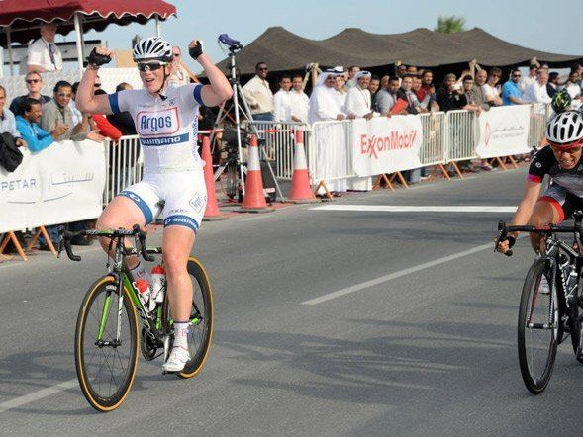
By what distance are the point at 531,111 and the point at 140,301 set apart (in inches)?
804

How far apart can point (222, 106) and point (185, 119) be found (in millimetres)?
11714

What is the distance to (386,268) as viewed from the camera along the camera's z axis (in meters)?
10.8

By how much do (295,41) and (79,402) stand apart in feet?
88.3

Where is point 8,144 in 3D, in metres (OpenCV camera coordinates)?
(-3.11, -0.81, 11.86)

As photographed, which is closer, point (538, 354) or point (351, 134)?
point (538, 354)

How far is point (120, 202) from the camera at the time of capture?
652cm

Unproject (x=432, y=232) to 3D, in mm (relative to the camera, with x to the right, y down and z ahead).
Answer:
(1750, 179, 13466)

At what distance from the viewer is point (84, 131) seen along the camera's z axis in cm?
1336

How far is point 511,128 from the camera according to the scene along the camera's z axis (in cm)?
2434

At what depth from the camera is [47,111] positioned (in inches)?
518

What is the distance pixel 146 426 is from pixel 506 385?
7.12 feet

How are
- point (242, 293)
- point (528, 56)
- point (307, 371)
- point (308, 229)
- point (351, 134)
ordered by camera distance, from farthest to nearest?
point (528, 56) > point (351, 134) > point (308, 229) > point (242, 293) > point (307, 371)

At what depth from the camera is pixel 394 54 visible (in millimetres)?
34353

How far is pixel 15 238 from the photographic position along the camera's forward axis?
12.2m

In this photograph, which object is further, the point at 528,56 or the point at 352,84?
the point at 528,56

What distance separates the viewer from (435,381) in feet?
21.6

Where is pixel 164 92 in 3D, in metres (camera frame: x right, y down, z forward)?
(-0.80, -0.79, 6.79)

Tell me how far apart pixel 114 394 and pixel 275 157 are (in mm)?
12281

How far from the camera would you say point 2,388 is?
6.63 m

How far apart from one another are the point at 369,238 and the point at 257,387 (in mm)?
6690

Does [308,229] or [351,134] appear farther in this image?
[351,134]

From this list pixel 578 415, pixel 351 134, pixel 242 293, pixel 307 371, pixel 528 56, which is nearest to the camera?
pixel 578 415
